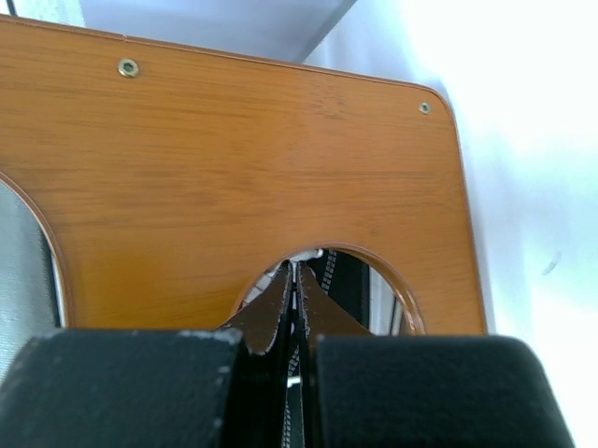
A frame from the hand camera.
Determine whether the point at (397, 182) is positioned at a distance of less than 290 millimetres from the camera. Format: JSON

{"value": true}

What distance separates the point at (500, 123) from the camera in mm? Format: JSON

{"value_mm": 170}

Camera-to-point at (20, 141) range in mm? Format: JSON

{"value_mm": 109}

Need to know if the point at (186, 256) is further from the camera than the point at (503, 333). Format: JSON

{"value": false}

